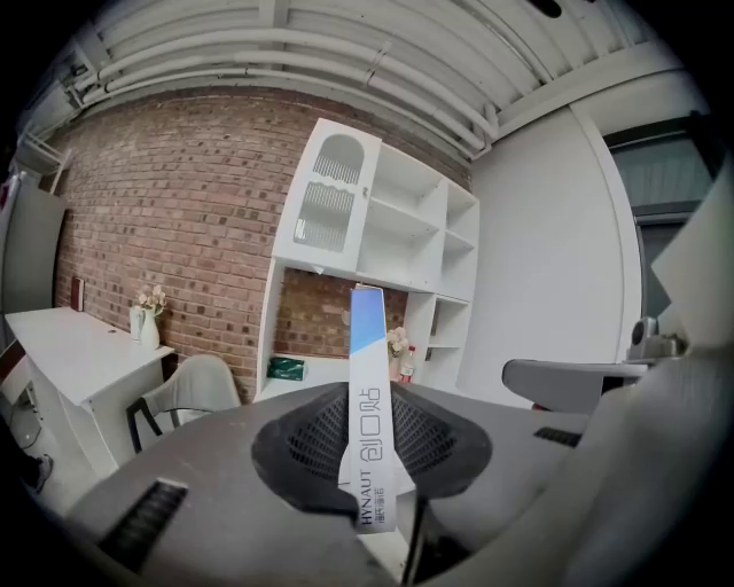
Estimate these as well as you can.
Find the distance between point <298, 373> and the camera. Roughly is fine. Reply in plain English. It's roughly 734 mm from the lens.
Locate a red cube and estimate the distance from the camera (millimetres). I don't see any red cube in this image.
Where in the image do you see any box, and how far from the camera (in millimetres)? <372, 425>, 82 mm
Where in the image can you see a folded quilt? This photo doesn't show any folded quilt.
